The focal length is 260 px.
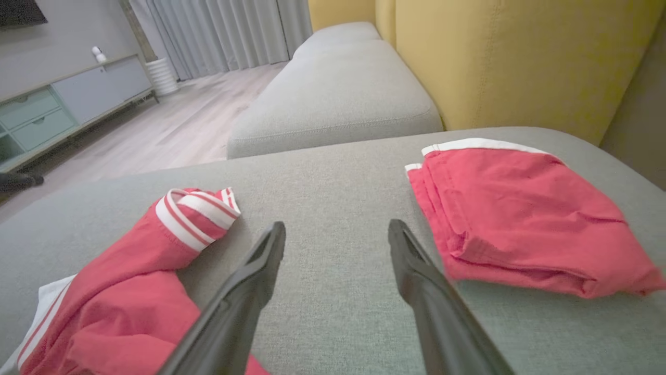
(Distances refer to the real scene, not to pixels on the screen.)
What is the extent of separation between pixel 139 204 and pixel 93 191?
0.604 feet

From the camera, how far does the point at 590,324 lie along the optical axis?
0.566 ft

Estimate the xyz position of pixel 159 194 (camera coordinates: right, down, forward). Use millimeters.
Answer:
(-268, -22, 393)

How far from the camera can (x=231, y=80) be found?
3.02m

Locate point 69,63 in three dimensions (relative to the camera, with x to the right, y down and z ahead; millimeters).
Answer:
(-2350, -1296, 2146)

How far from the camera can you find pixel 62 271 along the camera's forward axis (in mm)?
293

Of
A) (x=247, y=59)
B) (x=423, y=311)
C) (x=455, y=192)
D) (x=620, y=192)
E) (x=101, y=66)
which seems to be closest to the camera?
(x=423, y=311)

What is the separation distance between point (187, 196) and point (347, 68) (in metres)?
0.81

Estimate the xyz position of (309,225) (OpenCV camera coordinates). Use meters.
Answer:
(-0.026, 0.018, 0.280)

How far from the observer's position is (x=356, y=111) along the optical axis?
61.6cm

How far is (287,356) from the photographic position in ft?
0.61

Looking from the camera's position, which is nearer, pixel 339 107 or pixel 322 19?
pixel 339 107

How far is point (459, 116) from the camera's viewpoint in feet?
1.85

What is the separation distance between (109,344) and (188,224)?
0.351 ft

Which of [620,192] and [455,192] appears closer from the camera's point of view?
[455,192]

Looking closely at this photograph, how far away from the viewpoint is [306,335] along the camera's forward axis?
0.20 m

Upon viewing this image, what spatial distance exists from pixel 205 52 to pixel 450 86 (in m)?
3.94

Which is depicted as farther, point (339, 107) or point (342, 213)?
point (339, 107)

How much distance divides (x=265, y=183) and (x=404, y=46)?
1062mm

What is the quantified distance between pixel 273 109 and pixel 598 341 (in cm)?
72.8

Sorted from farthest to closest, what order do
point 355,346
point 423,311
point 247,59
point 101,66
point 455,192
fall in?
point 247,59 > point 101,66 > point 455,192 > point 355,346 > point 423,311

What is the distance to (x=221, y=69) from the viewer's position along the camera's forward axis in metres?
3.56

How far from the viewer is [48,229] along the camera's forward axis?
0.38 m
